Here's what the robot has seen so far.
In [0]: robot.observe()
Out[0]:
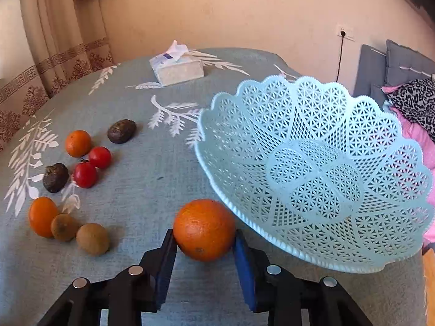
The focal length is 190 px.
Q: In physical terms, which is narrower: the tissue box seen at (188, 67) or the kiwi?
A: The kiwi.
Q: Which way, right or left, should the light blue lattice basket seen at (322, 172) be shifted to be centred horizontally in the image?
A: Left.
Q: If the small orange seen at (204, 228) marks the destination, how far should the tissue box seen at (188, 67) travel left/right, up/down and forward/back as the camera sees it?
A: Right by 28 millimeters, down by 258 millimeters, back by 220 millimeters.
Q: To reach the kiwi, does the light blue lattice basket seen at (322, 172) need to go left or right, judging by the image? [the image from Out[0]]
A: Left.
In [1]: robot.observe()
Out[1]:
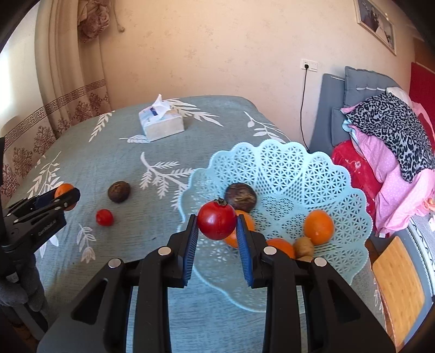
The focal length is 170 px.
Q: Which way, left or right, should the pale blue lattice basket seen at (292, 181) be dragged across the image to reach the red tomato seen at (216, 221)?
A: Left.
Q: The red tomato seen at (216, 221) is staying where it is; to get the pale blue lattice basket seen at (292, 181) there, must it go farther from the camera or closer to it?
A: Closer.
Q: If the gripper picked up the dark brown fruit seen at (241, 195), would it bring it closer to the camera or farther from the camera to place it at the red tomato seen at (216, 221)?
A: Closer.
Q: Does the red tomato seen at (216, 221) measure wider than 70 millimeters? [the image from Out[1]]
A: Nope.
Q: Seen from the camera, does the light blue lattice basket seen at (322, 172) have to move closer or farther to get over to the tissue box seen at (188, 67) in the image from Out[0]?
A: Farther.
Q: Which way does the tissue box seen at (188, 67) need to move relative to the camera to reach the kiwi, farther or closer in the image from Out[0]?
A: Closer.
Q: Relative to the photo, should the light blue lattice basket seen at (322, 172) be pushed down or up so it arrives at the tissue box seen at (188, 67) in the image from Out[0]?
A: Up.
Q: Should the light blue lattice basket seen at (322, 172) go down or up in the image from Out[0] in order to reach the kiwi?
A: Down.
